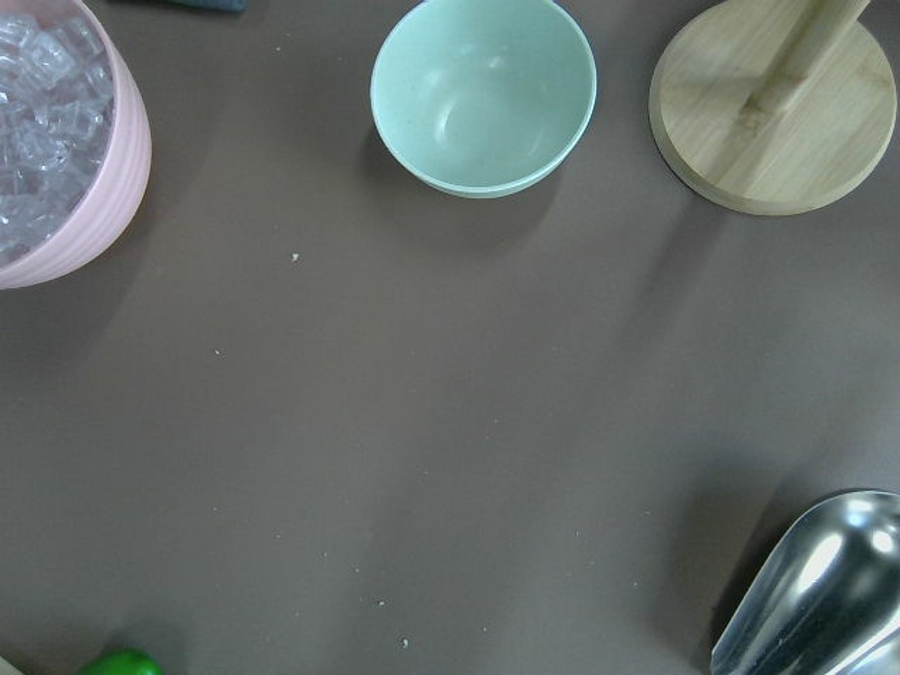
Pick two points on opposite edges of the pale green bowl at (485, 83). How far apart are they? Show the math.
Actual size ~ 13.3 cm
Opposite edges: (371, 99), (595, 99)
Apparent size = 595 - 371 = 224 px
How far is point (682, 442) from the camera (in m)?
0.396
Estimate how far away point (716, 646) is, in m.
0.360
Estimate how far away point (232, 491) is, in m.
0.421
